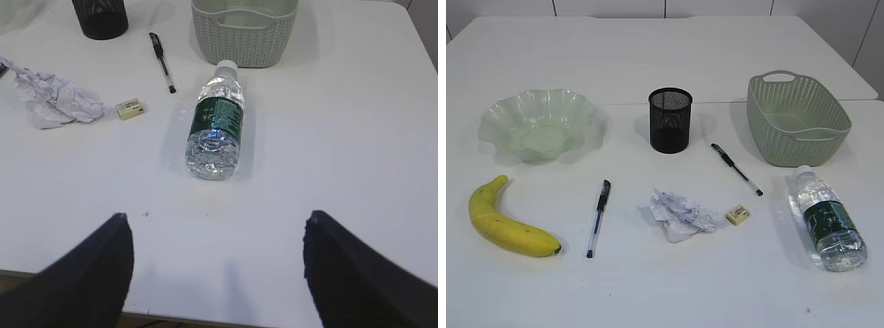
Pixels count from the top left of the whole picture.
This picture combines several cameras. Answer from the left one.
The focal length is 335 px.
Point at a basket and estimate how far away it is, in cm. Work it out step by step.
Pixel: (243, 34)
Edge pixels: (196, 33), (290, 33)
Size in the image = 290 - 196 = 94 px
Real size: about 13.5 cm
Depth = focal length * real size / size in the image = 335 * 13.5 / 94 = 48.1 cm
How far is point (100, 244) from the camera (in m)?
0.092
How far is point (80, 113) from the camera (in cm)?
43.1
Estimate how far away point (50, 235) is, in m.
0.352
